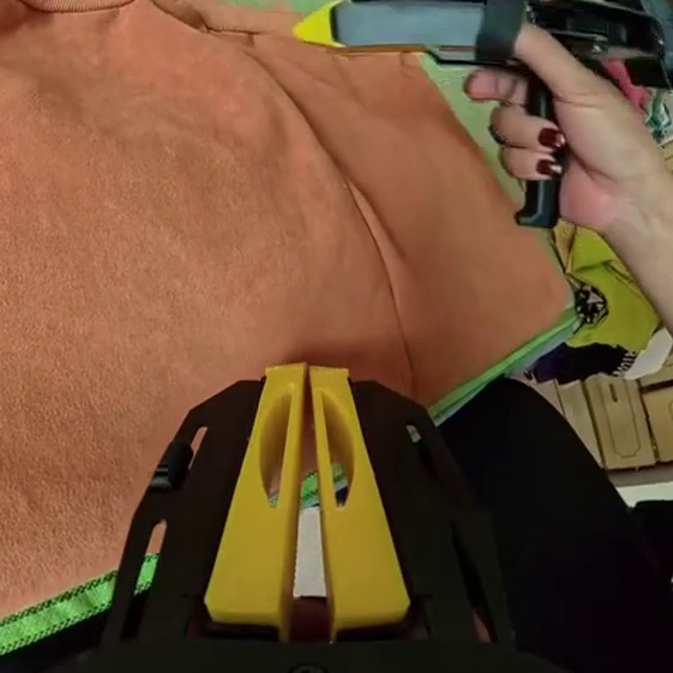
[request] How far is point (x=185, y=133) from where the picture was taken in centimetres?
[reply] 25.6 cm.
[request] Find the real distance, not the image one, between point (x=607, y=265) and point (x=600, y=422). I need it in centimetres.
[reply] 199.1 cm.
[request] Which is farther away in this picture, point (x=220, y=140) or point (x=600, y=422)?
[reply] Point (x=600, y=422).
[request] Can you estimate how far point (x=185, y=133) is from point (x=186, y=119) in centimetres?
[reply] 1.7 cm.
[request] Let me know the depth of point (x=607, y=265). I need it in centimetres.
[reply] 77.5 cm.
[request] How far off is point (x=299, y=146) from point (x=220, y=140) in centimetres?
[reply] 6.1 cm.
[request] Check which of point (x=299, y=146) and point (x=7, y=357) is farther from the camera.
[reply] Point (x=299, y=146).
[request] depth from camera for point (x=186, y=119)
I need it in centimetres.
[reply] 26.2 cm.
